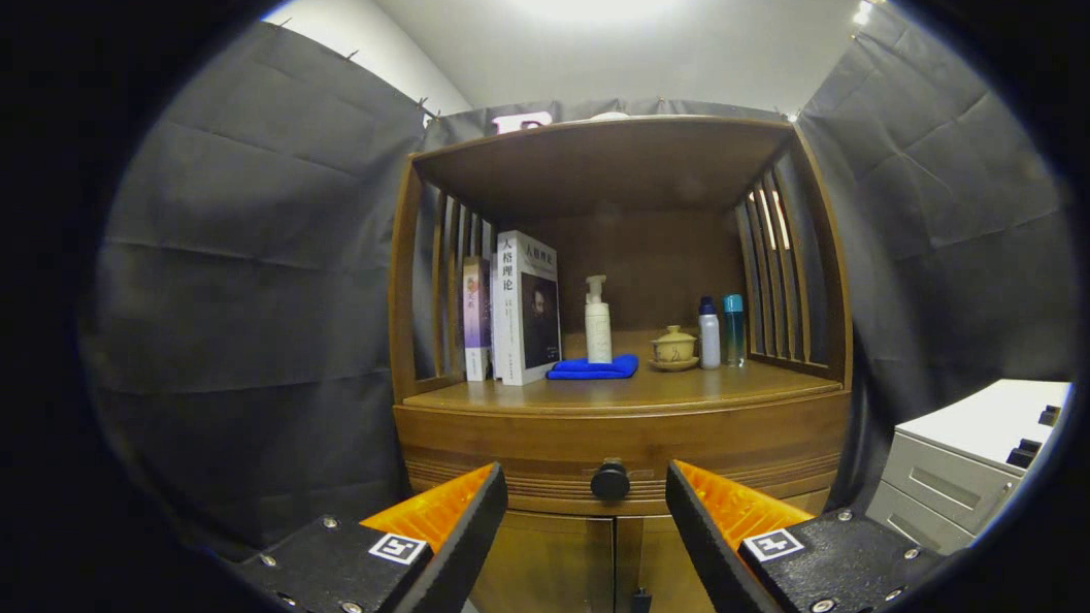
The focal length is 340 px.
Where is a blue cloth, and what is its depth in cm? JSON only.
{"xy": [575, 368], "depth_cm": 55.8}
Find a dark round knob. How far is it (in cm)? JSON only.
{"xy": [612, 477], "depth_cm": 28.9}
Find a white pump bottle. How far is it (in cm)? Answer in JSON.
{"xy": [598, 312], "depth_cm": 60.2}
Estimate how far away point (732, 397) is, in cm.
34.2
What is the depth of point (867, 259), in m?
0.861
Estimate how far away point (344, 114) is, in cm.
77.0
